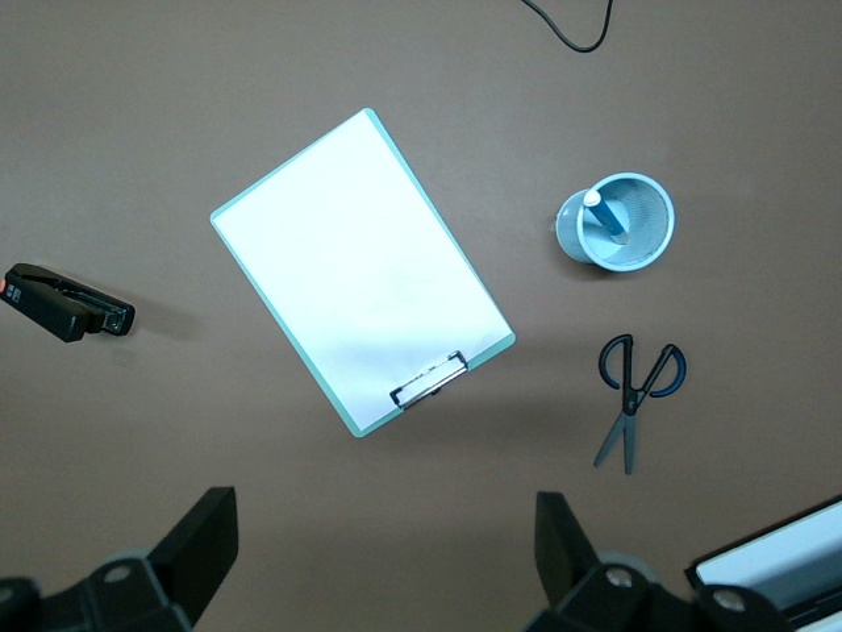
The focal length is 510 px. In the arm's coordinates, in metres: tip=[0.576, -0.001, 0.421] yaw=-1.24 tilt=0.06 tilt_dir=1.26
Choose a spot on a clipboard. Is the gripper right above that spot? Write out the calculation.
Clipboard: pixel (340, 240)
Going straight down, the gripper lands at: (427, 339)
Offset right in the picture ~ -0.098 m
Offset up in the picture ~ 0.114 m
Picture right, in the arm's axes = (cos(yaw), sin(yaw)) = (cos(-1.24), sin(-1.24)) = (0.325, -0.946)
Picture up, in the arm's axes = (-sin(yaw), cos(yaw)) = (0.946, 0.325)
Move = offset right * picture right + offset up * picture up = -0.098 * (0.325, -0.946) + 0.114 * (0.946, 0.325) = (0.076, 0.130) m
Target = tip + move = (0.576, -0.001) + (0.076, 0.130) = (0.652, 0.129) m
Distance to move = sqrt(0.076**2 + 0.130**2) = 0.151 m
Lined up (within 0.02 m)? 0.151 >= 0.02, so no
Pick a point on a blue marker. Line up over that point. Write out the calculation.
Blue marker: pixel (603, 213)
Going straight down, the gripper lands at: (427, 339)
Offset right in the picture ~ 0.169 m
Offset up in the picture ~ 0.128 m
Picture right, in the arm's axes = (cos(yaw), sin(yaw)) = (cos(-1.24), sin(-1.24)) = (0.325, -0.946)
Picture up, in the arm's axes = (-sin(yaw), cos(yaw)) = (0.946, 0.325)
Move = offset right * picture right + offset up * picture up = 0.169 * (0.325, -0.946) + 0.128 * (0.946, 0.325) = (0.176, -0.118) m
Target = tip + move = (0.576, -0.001) + (0.176, -0.118) = (0.752, -0.119) m
Distance to move = sqrt(0.176**2 + (-0.118)**2) = 0.212 m
Already lined up (within 0.02 m)? 0.212 >= 0.02, so no
